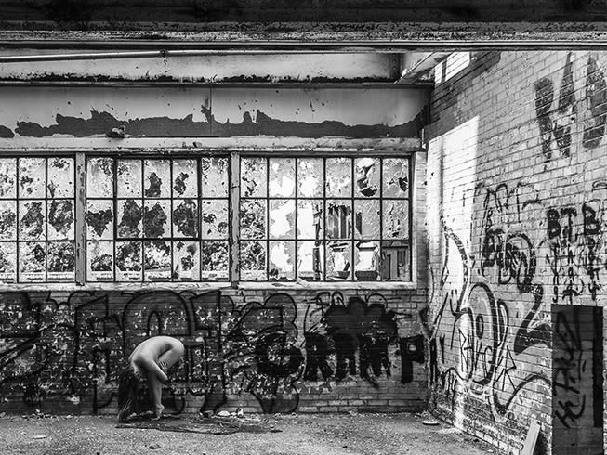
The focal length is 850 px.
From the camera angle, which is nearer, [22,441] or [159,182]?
[22,441]

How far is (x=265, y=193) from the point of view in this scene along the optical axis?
36.9ft

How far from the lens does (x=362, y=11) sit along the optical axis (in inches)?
213

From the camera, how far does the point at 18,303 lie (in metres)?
10.4

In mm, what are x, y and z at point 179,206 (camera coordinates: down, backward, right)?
(-272, -11034, -1623)

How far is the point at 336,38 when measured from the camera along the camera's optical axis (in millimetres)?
5588

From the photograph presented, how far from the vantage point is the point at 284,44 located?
18.6 ft

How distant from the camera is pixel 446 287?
1062cm

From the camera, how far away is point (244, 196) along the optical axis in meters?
11.2

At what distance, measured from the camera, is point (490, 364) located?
9263 mm

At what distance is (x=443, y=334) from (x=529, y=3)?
19.0 feet

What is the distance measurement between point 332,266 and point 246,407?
84.5 inches

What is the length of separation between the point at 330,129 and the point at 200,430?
4293 millimetres

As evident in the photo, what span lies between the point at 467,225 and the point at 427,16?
15.7 feet

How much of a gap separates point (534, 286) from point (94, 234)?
5482 mm

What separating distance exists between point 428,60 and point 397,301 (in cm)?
303

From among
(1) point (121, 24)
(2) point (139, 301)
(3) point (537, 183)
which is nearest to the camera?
(1) point (121, 24)

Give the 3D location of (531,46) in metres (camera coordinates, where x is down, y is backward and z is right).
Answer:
(-1.20, -6.02, 1.49)

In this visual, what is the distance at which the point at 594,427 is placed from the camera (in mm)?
7771

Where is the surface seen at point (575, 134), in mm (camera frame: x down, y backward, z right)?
(-789, -7705, 2282)

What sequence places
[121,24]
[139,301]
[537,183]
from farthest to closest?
[139,301] → [537,183] → [121,24]

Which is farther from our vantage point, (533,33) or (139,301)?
(139,301)

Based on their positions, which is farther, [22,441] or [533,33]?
[22,441]
